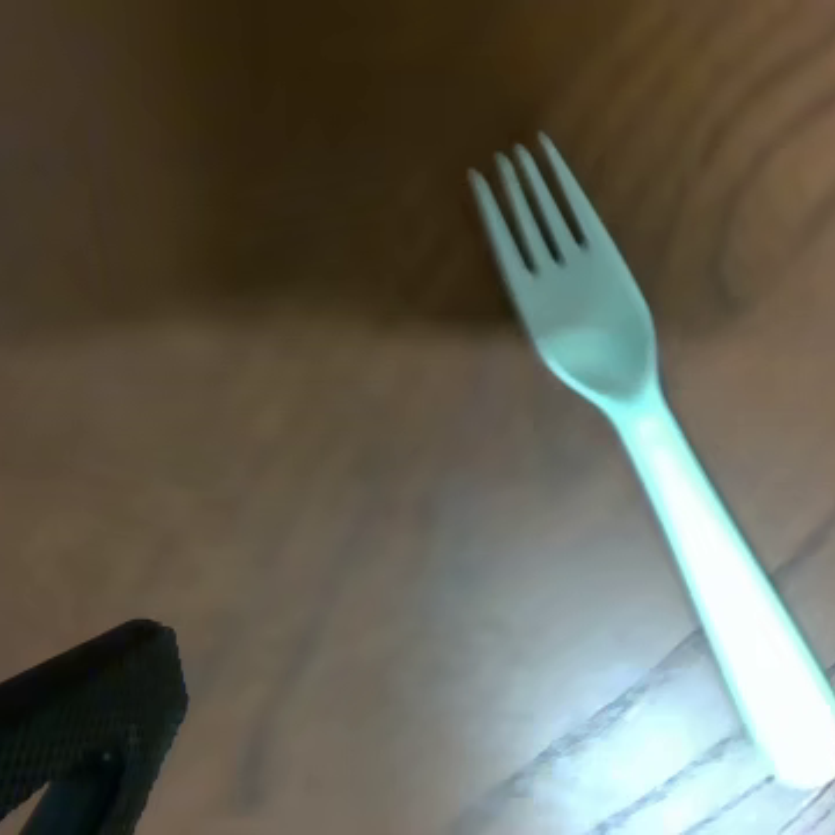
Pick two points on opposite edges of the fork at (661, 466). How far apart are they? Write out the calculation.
True span: about 17.0 cm
Endpoints: (506, 156), (820, 784)
Apparent span = sqrt((820 - 506)^2 + (784 - 156)^2) = 702 px
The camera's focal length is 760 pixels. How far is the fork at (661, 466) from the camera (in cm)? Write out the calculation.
Depth = focal length * true span / apparent span = 760 * 17.0 / 702 = 18.4 cm
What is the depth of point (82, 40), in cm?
16.0
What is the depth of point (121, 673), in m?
0.085
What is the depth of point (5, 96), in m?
0.161
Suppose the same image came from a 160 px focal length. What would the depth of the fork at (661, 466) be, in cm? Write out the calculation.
Depth = focal length * true span / apparent span = 160 * 17.0 / 702 = 3.9 cm
